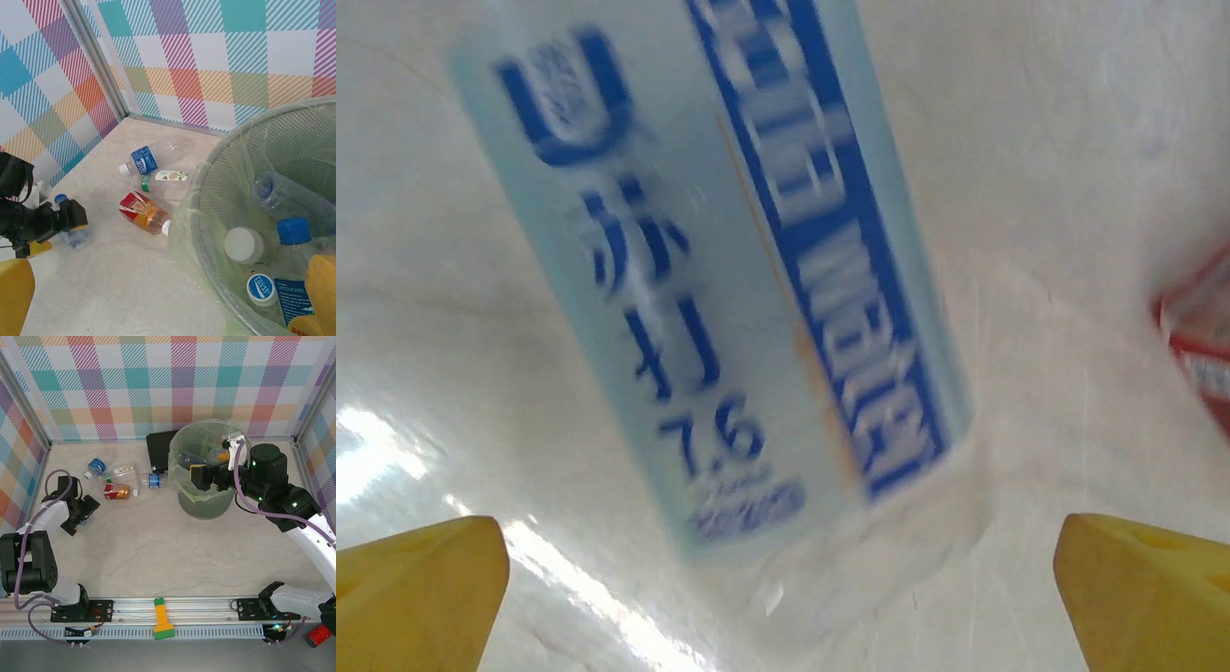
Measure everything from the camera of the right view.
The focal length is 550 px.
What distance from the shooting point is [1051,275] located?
15.0cm

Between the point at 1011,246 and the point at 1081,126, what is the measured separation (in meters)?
0.036

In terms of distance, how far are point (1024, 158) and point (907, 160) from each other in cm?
3.4

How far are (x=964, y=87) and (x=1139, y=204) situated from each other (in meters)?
0.063

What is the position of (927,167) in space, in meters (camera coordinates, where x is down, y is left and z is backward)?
(-0.042, -0.038, -0.135)

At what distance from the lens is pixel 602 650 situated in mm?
139

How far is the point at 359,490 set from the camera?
118mm

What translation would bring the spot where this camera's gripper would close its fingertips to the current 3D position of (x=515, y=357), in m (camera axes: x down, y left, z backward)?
(-0.031, 0.058, -0.028)

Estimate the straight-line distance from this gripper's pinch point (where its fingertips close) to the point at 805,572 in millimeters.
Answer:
64

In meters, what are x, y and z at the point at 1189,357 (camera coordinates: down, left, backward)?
(0.005, -0.113, -0.148)

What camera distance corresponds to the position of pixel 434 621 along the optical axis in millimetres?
75

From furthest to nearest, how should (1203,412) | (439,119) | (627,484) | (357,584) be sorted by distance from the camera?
1. (1203,412)
2. (627,484)
3. (439,119)
4. (357,584)

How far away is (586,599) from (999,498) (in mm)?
117

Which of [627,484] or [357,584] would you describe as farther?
[627,484]

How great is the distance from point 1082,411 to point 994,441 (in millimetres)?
30

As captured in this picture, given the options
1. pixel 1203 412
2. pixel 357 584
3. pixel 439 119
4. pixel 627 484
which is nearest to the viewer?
pixel 357 584

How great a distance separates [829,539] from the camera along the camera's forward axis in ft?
0.489

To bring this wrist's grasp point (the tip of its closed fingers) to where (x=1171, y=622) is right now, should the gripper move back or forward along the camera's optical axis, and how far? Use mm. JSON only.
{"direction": "back", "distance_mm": 25}

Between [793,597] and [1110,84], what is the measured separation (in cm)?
16.1

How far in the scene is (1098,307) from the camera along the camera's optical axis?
156 millimetres

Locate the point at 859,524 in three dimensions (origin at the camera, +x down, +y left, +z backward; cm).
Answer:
(5.1, -2.3, -15.0)

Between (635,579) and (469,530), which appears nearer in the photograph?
(469,530)

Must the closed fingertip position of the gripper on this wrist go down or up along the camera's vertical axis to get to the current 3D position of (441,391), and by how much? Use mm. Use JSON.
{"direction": "up", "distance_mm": 24}

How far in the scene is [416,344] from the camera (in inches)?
4.55

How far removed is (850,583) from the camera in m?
0.153

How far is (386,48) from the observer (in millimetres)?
105

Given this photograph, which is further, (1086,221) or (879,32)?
(1086,221)
